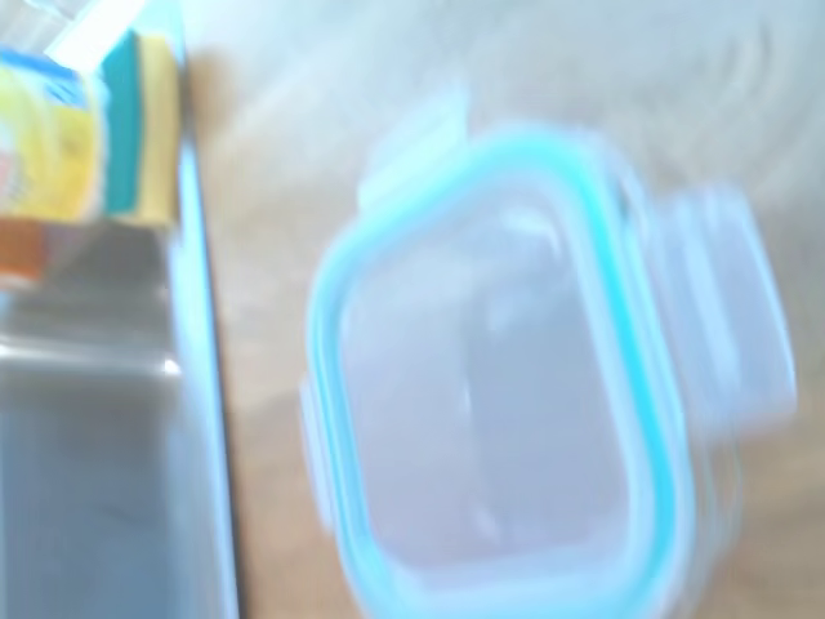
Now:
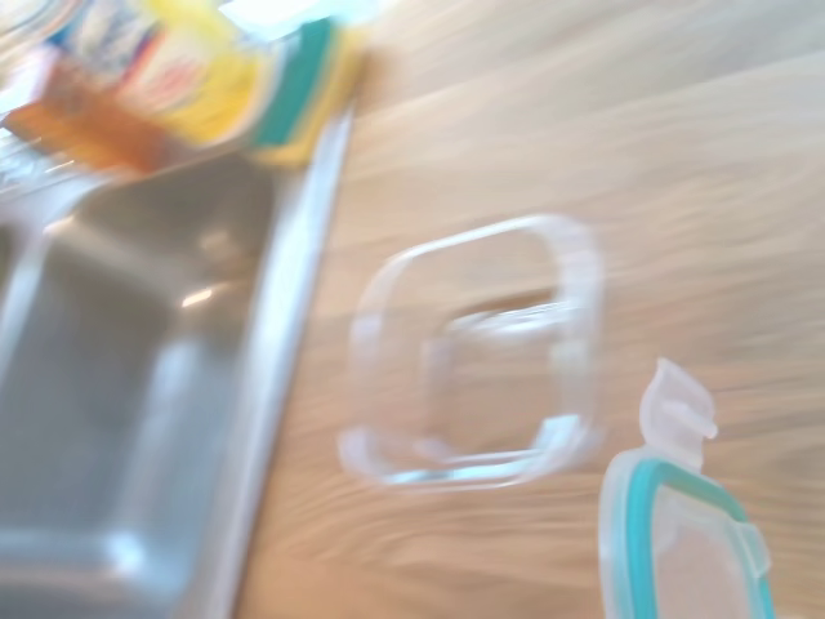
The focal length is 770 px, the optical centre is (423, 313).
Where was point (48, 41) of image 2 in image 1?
out of view
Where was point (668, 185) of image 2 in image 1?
[670, 96]
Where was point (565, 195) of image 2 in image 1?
hidden
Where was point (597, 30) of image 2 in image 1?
out of view
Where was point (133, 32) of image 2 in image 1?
out of view
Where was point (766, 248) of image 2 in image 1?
out of view
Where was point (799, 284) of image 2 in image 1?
out of view
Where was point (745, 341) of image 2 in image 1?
out of view
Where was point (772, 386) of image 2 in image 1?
out of view
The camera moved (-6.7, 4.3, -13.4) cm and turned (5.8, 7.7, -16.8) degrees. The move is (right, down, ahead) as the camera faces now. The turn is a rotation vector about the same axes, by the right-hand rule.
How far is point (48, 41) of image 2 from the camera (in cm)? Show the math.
In image 1: out of view, so can't triangulate
Depth by eye: about 53.1 cm
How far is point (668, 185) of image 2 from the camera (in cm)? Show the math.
In image 1: (670, 96)
Lens distortion: small
With the camera's turn undone = (670, 96) rotated by (-5.8, -7.7, 16.8) degrees = (596, 244)
Parallax in x = 596 - 668 = -72 px
Pixels from centre = 596 - 423 = 173 px
Depth = (focal length * move right - pixels from centre * move ahead) / parallax = (770 * (-6.7) - 173 * (-13.4)) / (-72) = (-5159 - (-2318.2)) / (-72) = -2840.8 / (-72) = 39.5 cm
